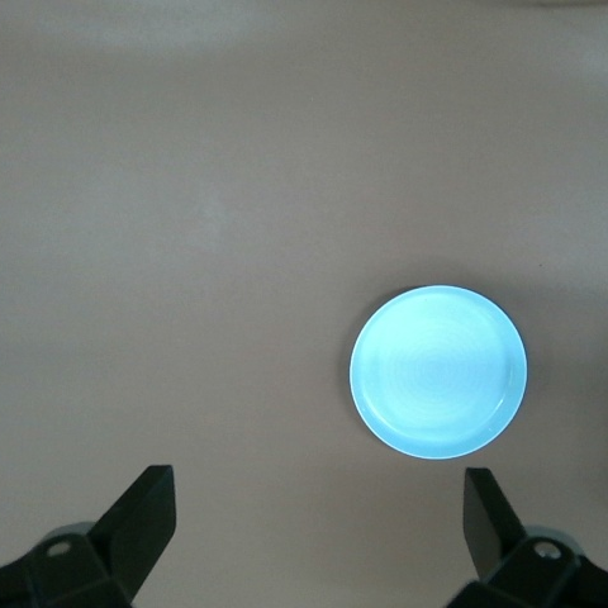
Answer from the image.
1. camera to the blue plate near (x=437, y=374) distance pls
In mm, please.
528
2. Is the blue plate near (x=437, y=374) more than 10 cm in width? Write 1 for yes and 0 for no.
1
